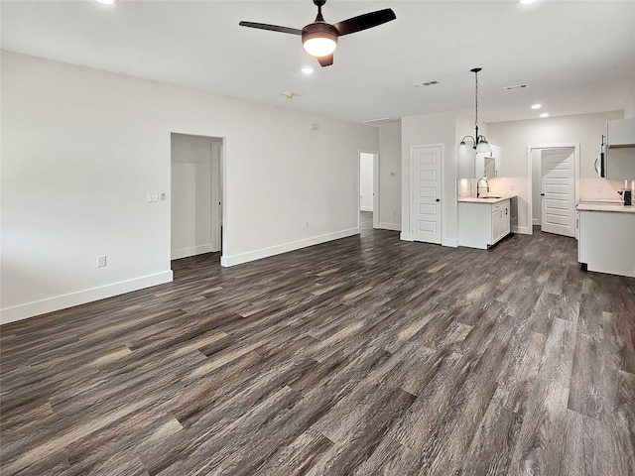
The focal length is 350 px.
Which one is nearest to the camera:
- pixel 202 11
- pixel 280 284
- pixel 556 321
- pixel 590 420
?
pixel 590 420

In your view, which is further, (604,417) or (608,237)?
(608,237)

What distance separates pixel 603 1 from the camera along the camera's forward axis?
273 cm

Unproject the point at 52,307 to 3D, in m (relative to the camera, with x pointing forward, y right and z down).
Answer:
(3.93, -3.00, 0.79)

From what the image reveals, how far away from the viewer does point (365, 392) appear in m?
2.37

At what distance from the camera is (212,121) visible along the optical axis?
5.37 m

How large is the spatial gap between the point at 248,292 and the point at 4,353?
7.81 feet

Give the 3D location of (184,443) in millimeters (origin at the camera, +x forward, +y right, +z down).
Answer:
(1927, -741, 1143)

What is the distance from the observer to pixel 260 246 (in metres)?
6.38

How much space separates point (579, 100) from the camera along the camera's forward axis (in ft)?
19.8

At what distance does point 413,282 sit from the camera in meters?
4.79

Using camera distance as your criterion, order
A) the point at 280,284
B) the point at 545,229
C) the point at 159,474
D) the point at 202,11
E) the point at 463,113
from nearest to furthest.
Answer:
1. the point at 159,474
2. the point at 202,11
3. the point at 280,284
4. the point at 463,113
5. the point at 545,229

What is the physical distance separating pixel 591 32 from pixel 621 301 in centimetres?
287

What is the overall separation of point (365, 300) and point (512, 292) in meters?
1.88

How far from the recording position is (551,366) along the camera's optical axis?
2.64m

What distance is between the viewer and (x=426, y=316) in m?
3.61

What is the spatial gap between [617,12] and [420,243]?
16.4 feet

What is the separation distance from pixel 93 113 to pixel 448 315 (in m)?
4.65

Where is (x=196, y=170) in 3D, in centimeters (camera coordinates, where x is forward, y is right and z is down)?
(650, -226, -127)

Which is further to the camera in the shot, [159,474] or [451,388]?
[451,388]

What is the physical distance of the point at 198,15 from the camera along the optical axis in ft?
9.39

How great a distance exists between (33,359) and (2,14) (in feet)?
9.26

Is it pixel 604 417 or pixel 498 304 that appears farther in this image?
pixel 498 304
